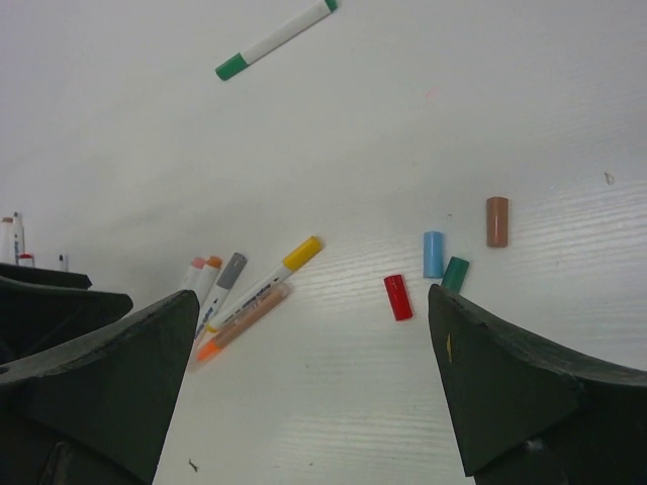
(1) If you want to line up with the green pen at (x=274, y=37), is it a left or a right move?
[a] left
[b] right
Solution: a
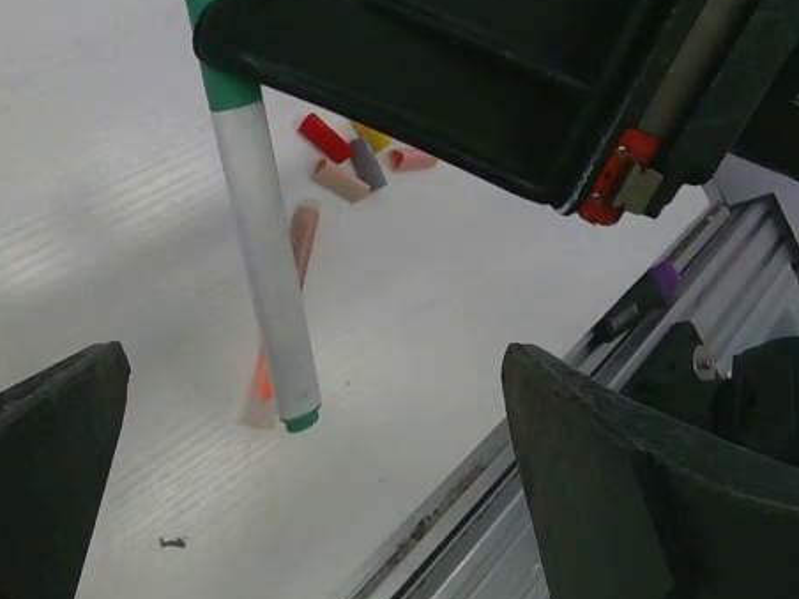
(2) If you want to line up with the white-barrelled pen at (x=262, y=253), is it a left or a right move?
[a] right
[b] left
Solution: b
